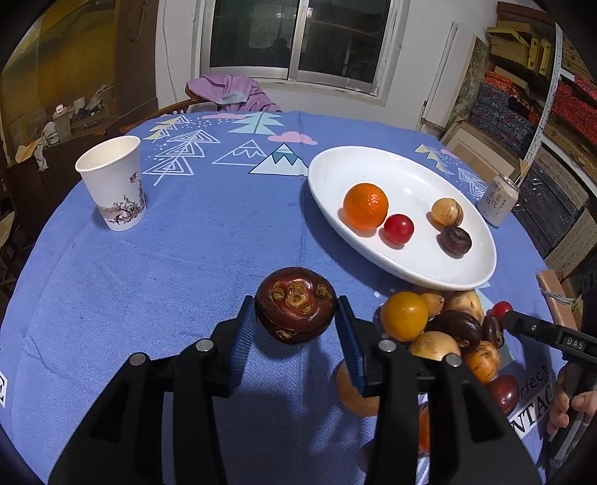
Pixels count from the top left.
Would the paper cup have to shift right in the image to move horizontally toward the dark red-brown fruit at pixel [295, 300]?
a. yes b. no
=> a.
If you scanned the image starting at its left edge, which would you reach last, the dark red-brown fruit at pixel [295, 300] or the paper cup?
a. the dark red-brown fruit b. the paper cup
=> a.
